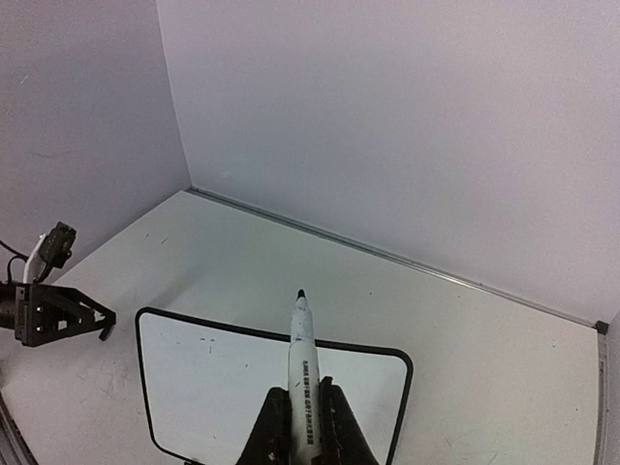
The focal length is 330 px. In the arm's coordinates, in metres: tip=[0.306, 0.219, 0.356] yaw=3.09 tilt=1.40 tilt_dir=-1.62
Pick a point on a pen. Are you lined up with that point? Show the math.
Pen: pixel (303, 358)
Spot straight below the gripper: (310, 401)
Offset right in the image ~ -0.002 m
Offset up in the image ~ 0.014 m
Image right, in the arm's axes = (cos(yaw), sin(yaw)) = (cos(3.09), sin(3.09)) = (-0.999, 0.052)
Image up, in the arm's axes = (-sin(yaw), cos(yaw)) = (-0.052, -0.999)
Move = offset right * image right + offset up * image up = -0.002 * (-0.999, 0.052) + 0.014 * (-0.052, -0.999) = (0.001, -0.014) m
New position = tip + move = (0.306, 0.219) + (0.001, -0.014) = (0.307, 0.205) m
Length of the move = sqrt(0.001**2 + (-0.014)**2) = 0.014 m
Lined up (within 0.02 m)? 0.014 < 0.02, so yes
